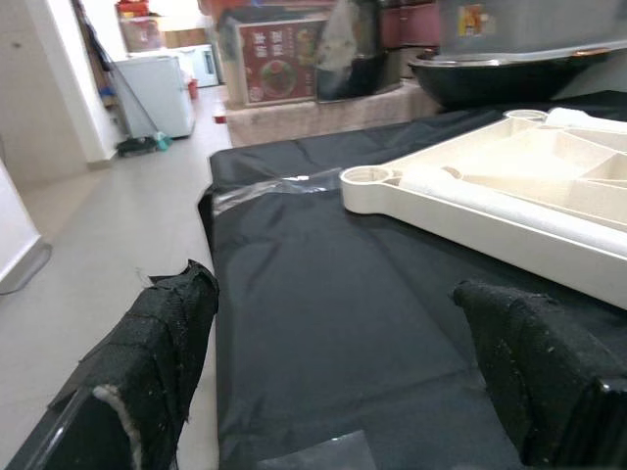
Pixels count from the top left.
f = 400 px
<question>whether the spot at (537, 193) is farther from the viewer than the spot at (408, 104)</question>
<answer>no</answer>
<question>Which of these is closer to the viewer: the spot at (220, 398) or the spot at (132, 351)?</question>
<answer>spot at (132, 351)</answer>
<question>What's the camera depth reading for the spot at (372, 252) in centimeters? Number only.</question>
<answer>35.1</answer>
